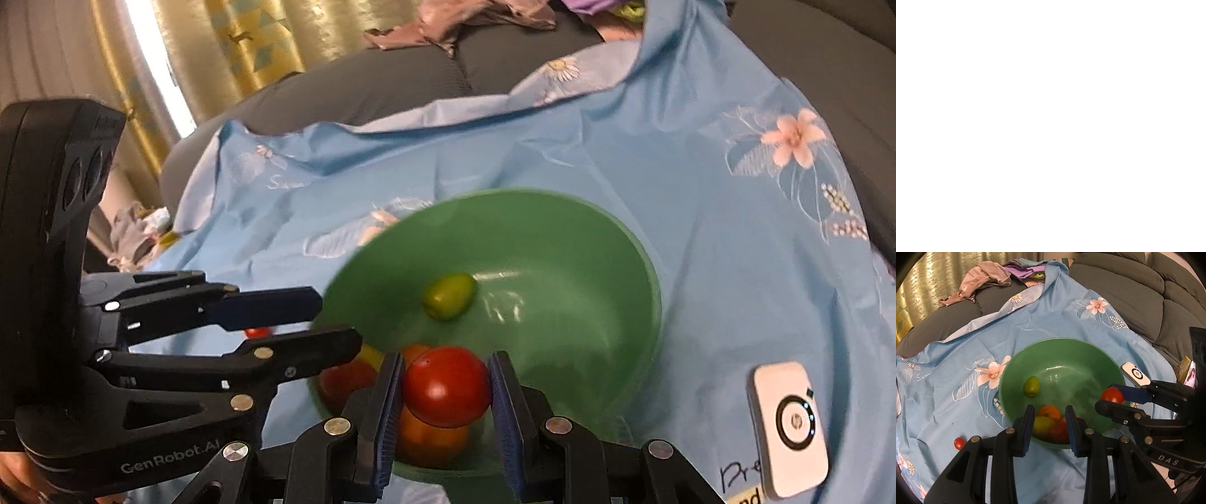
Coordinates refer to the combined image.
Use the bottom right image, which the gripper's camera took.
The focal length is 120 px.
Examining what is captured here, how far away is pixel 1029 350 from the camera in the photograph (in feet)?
0.751

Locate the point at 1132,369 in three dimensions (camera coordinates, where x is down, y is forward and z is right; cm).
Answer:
(-2.4, 27.6, 22.6)

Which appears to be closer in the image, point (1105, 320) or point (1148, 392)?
point (1148, 392)

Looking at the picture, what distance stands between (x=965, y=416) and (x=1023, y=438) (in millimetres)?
226

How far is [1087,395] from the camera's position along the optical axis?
239 mm

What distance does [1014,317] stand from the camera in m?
0.451

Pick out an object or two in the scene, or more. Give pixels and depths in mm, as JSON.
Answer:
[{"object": "yellow-green fruit", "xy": [1043, 424], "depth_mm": 150}, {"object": "green fruit", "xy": [1031, 386], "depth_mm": 228}, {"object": "orange fruit", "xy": [1048, 413], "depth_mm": 186}, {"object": "blue floral cloth", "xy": [953, 403], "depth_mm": 206}, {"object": "green bowl", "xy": [1070, 360], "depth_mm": 265}, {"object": "small red tomato", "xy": [959, 443], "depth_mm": 156}]

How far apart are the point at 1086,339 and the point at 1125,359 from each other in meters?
0.149

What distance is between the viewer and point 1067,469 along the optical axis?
134 millimetres

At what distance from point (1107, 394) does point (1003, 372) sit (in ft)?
0.520

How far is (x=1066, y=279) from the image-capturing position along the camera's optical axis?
1.598 feet

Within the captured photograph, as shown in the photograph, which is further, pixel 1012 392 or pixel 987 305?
pixel 987 305

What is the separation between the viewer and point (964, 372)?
11.01 inches

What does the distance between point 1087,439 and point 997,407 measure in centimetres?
17.7

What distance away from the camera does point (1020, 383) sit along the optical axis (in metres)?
0.230

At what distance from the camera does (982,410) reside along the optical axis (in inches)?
8.54

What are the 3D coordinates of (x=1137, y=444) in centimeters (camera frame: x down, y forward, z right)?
(5.2, 6.4, 6.9)

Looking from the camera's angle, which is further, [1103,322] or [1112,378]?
[1103,322]
